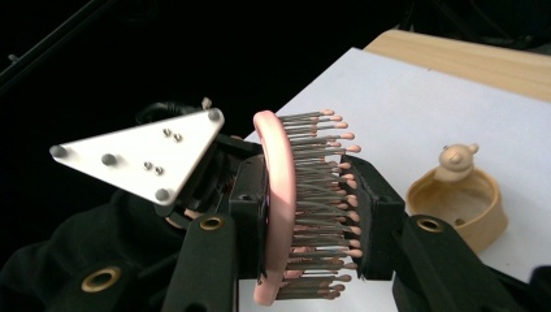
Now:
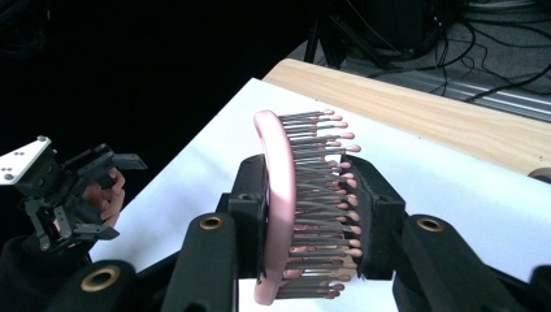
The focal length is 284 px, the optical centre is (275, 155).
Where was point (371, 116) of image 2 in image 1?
[499, 88]
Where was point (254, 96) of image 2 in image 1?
[353, 66]
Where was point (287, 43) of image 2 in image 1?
[376, 27]
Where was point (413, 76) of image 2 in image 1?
hidden
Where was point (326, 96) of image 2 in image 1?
[441, 67]
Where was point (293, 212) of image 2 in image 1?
moved
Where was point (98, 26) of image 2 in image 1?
out of view
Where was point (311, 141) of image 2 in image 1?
moved
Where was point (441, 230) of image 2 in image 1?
on the gripper
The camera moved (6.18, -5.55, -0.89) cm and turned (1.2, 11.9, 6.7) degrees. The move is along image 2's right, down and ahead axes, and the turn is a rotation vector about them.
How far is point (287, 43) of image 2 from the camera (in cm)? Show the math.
Same point in image 1: (376, 27)
Lens distortion: small
Corrected for the turn = (376, 27) rotated by (-1.2, -11.9, -6.7) degrees = (299, 33)
Parallax in x = 299 − 287 = 12 px
Pixels from centre = 299 − 275 = 24 px
Depth = (focal length × move right − pixels from centre × move ahead) / parallax = (284 × 6.18 − 24 × (-0.89)) / 12 = (1755.12 − (-21.36)) / 12 = 1776.48 / 12 = 148.0 cm
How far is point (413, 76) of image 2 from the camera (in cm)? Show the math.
Same point in image 1: hidden, so can't triangulate
Depth by eye ≈ 135.3 cm
